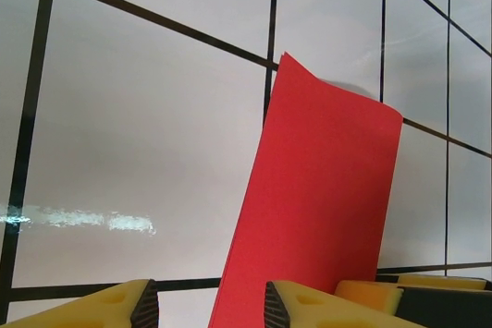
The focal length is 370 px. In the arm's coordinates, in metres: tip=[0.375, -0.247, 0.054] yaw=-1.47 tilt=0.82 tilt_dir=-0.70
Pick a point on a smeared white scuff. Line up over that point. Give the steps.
Smeared white scuff: pixel (30, 216)
Spot straight below the gripper: (133, 268)
Error right in the image ~ -0.034 m
Error up in the image ~ 0.020 m
Image right, in the arm's axes = (cos(yaw), sin(yaw)) = (cos(-1.47), sin(-1.47)) = (0.101, -0.995)
Image up, in the arm's axes = (-sin(yaw), cos(yaw)) = (0.995, 0.101)
Move = error right * image right + error up * image up = -0.034 * (0.101, -0.995) + 0.020 * (0.995, 0.101) = (0.016, 0.036) m
New position = tip + move = (0.375, -0.247) + (0.016, 0.036) = (0.391, -0.211) m
Distance to move = sqrt(0.016**2 + 0.036**2) = 0.039 m
Lined up before the move (within 0.02 m)? 0.039 >= 0.02, so no
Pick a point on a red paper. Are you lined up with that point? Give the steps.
Red paper: pixel (312, 222)
Spot straight below the gripper: (133, 268)
Error right in the image ~ 0.098 m
Error up in the image ~ 0.011 m
Image right, in the arm's axes = (cos(yaw), sin(yaw)) = (cos(-1.47), sin(-1.47)) = (0.101, -0.995)
Image up, in the arm's axes = (-sin(yaw), cos(yaw)) = (0.995, 0.101)
Move = error right * image right + error up * image up = 0.098 * (0.101, -0.995) + 0.011 * (0.995, 0.101) = (0.021, -0.096) m
New position = tip + move = (0.375, -0.247) + (0.021, -0.096) = (0.396, -0.343) m
Distance to move = sqrt(0.021**2 + (-0.096)**2) = 0.098 m
Lined up (within 0.02 m)? 0.098 >= 0.02, so no
